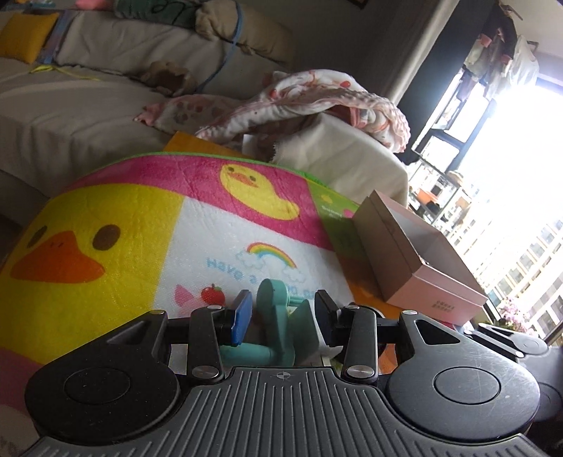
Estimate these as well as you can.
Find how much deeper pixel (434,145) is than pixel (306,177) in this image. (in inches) about 86.5 inches
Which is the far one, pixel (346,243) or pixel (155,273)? pixel (346,243)
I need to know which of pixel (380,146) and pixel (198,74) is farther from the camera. pixel (198,74)
